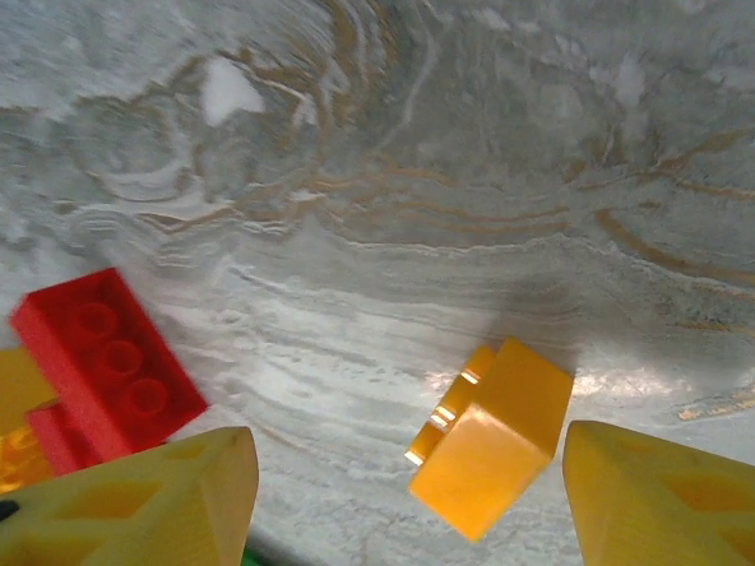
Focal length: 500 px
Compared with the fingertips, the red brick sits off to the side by 0.099 m left.
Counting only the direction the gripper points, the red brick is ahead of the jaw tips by 0.066 m.
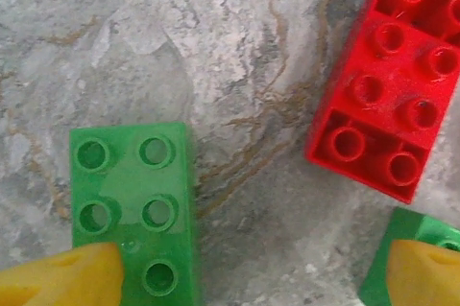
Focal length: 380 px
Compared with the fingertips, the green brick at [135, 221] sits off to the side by 0.028 m left.
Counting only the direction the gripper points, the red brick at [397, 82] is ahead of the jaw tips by 0.032 m.
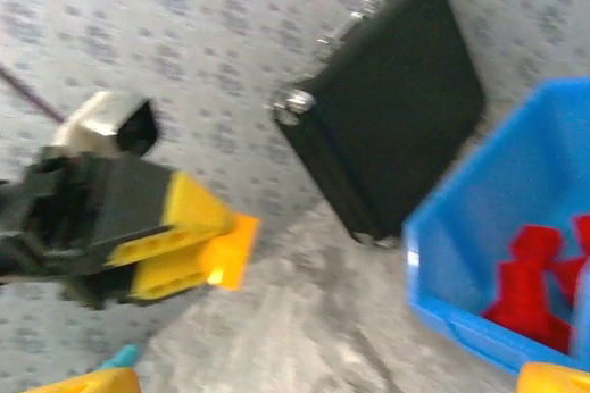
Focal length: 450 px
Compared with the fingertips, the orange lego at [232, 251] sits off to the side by 0.050 m left.
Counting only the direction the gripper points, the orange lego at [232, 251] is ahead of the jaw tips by 0.139 m.
